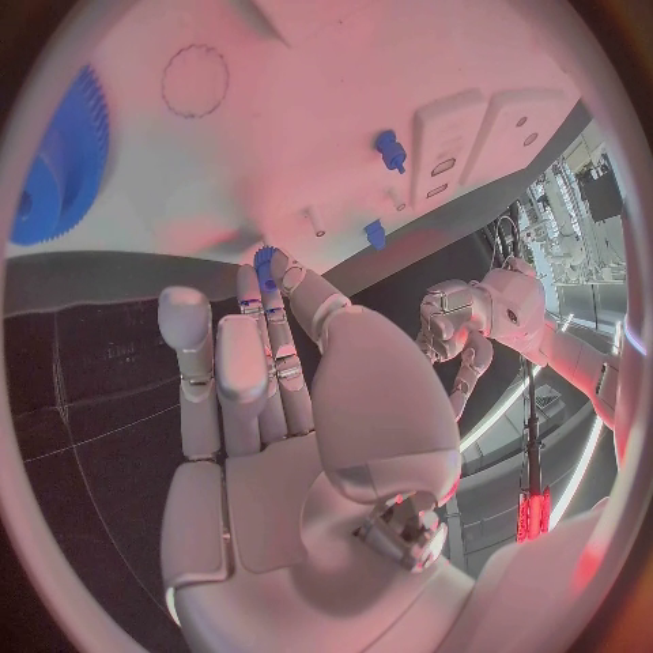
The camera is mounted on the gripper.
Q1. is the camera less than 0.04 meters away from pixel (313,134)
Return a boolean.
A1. False

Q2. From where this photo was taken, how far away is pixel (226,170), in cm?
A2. 7.3

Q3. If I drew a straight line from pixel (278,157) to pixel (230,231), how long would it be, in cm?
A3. 5.9

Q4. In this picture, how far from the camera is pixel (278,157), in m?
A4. 0.080

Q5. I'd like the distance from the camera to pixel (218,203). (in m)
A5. 0.089

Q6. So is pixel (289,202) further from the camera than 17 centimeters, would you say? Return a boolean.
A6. False

